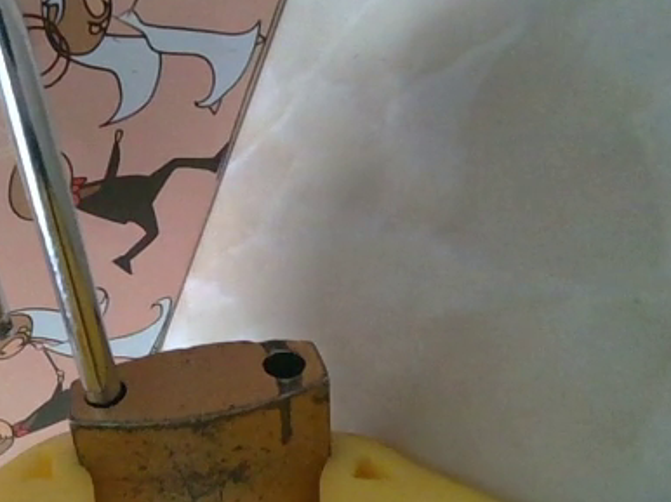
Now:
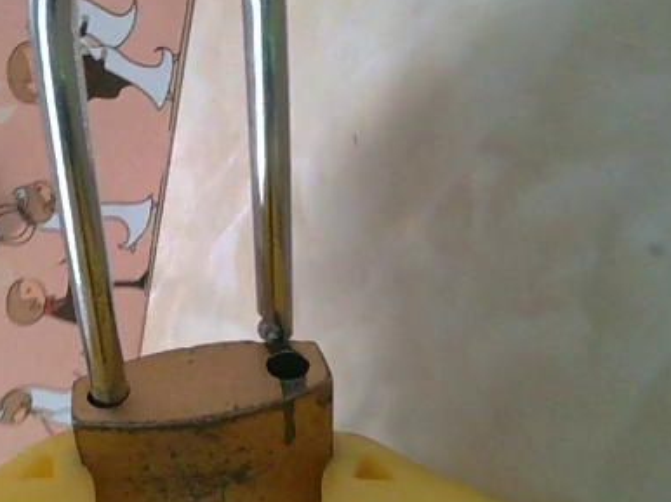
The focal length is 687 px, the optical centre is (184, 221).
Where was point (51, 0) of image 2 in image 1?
moved
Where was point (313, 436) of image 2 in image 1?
on the gripper
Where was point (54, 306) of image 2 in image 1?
[83, 193]
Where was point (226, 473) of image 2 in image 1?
on the gripper
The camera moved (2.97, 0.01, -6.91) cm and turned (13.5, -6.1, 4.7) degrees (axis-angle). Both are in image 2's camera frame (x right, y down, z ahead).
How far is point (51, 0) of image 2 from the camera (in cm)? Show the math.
In image 1: it moved, so can't triangulate
Estimated depth ≈ 6.4 cm
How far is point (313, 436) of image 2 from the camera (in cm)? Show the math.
In image 1: it moves with the camera, so can't triangulate
Estimated depth ≈ 7.9 cm
